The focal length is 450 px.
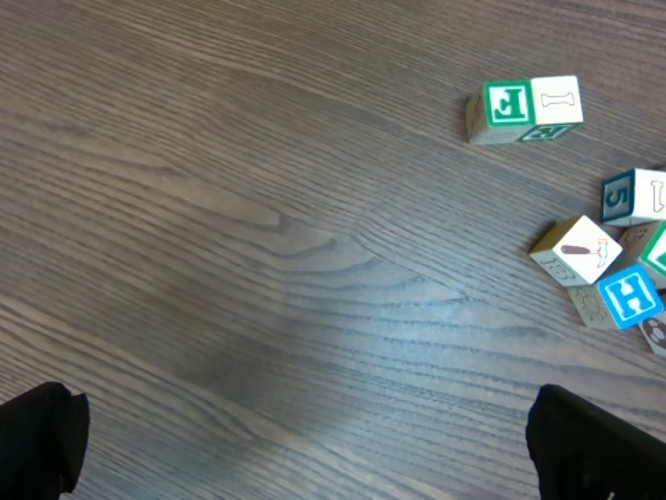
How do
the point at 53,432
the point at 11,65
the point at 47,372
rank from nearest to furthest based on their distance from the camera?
1. the point at 53,432
2. the point at 47,372
3. the point at 11,65

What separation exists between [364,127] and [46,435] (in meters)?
0.272

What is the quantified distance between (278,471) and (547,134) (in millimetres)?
278

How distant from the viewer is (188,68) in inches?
12.17

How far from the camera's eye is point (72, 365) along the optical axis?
275 millimetres

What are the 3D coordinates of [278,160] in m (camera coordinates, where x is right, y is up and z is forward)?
(-0.038, 0.061, 0.305)

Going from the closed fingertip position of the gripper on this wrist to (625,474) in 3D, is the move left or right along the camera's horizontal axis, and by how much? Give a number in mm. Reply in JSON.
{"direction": "right", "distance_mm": 54}

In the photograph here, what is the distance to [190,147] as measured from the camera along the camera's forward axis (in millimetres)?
301

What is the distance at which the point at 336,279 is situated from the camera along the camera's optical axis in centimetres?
29.7

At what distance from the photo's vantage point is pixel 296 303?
0.292 meters

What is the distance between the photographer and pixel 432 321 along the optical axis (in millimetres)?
298

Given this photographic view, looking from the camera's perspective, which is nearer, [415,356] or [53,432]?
[53,432]

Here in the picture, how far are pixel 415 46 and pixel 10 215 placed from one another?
0.999ft

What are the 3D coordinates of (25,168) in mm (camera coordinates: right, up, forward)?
(-212, 56, 291)

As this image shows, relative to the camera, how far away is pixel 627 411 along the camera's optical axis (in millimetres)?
300

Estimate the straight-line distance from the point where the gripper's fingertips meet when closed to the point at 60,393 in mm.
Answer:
46

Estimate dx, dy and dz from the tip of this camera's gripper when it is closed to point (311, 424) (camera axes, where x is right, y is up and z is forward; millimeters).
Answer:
(-4, -76, 188)

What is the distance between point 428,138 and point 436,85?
0.039 meters

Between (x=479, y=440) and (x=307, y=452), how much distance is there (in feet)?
0.355

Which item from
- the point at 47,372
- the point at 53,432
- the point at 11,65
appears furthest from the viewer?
the point at 11,65

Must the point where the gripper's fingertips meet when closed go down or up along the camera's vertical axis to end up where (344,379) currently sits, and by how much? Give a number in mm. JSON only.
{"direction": "down", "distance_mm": 49}

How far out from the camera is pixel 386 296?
11.72 inches

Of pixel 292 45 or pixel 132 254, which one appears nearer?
pixel 132 254

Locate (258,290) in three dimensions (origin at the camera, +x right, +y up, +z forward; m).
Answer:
(-0.049, -0.027, 0.291)

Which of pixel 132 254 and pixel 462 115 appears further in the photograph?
pixel 462 115

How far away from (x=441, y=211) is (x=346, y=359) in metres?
0.116

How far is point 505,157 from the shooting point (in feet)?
1.043
